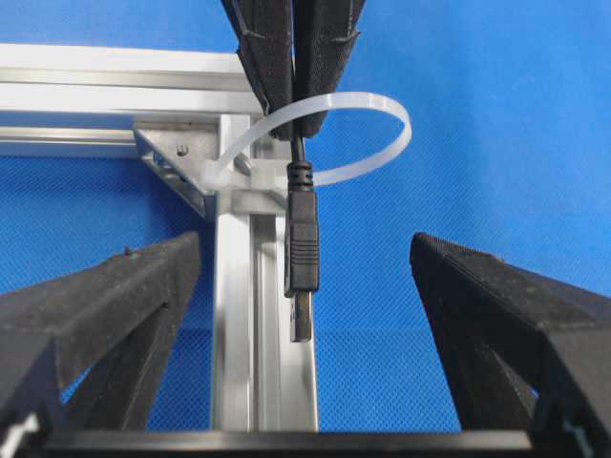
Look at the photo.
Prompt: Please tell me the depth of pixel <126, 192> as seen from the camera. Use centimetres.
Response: 22.8cm, roughly.

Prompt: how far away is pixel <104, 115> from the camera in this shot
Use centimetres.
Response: It's about 21.0cm away.

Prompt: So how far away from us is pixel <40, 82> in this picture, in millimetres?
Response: Looks like 217mm.

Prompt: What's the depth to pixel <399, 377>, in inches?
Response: Estimated at 8.0in.

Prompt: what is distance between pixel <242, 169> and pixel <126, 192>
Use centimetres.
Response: That's roughly 5.6cm.

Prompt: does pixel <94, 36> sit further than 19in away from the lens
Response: no

